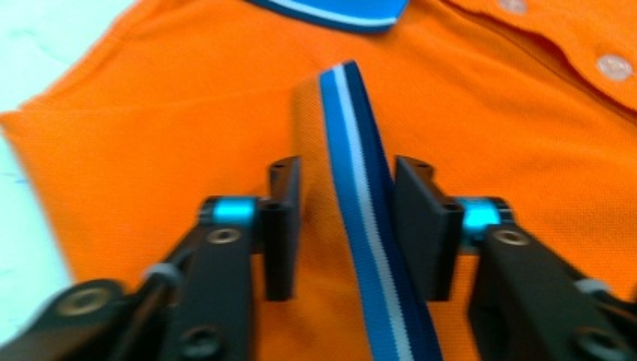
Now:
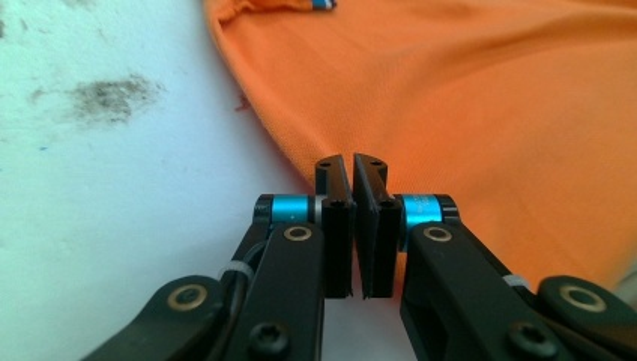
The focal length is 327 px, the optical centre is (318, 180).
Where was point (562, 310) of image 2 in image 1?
on the gripper
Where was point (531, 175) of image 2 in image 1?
out of view
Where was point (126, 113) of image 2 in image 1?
out of view
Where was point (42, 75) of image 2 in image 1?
out of view
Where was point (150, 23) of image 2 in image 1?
out of view
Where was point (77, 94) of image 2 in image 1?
out of view
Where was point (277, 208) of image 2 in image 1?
on the gripper
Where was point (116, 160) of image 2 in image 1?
out of view
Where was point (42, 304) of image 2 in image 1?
out of view
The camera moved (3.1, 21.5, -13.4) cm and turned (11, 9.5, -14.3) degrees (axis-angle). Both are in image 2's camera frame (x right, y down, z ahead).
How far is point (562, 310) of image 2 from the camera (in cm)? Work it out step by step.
Same point in image 1: it moves with the camera, so can't triangulate
Depth ≈ 5.5 cm
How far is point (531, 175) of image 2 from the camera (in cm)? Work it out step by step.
Same point in image 1: out of view, so can't triangulate
Depth ≈ 15.7 cm
